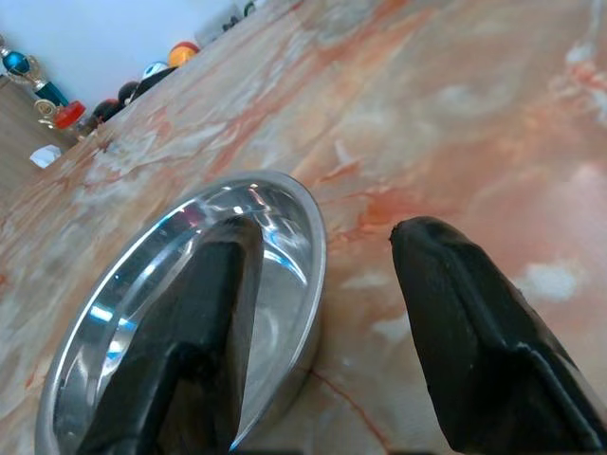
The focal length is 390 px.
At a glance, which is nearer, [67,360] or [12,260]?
[67,360]

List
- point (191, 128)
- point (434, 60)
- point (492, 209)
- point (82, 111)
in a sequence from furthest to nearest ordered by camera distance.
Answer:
point (82, 111) → point (191, 128) → point (434, 60) → point (492, 209)

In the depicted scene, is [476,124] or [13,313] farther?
[13,313]

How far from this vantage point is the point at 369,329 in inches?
6.00

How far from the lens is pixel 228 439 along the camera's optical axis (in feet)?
0.25

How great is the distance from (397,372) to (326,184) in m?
0.13

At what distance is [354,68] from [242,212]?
0.20 metres

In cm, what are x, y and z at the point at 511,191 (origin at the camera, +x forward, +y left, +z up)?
(16.8, -9.1, 1.4)

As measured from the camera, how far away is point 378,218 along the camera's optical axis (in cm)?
19.6

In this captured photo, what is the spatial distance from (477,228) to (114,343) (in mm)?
182

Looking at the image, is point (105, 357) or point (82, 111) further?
point (82, 111)

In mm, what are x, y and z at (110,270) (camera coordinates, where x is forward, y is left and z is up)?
(202, 103, -25)

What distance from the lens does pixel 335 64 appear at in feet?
1.17

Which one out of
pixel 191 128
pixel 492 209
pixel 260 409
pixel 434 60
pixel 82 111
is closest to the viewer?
pixel 260 409

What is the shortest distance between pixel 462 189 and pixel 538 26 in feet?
0.45

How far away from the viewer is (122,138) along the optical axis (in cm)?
60.1

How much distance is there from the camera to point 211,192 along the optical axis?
19.8 centimetres

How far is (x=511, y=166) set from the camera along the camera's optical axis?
177 millimetres

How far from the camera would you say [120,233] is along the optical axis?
0.35 m

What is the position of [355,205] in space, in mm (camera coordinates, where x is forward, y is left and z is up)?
(211, -28, 10)

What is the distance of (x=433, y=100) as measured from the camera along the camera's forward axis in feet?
0.79

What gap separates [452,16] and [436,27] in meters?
0.01

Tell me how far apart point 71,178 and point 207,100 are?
0.29 m
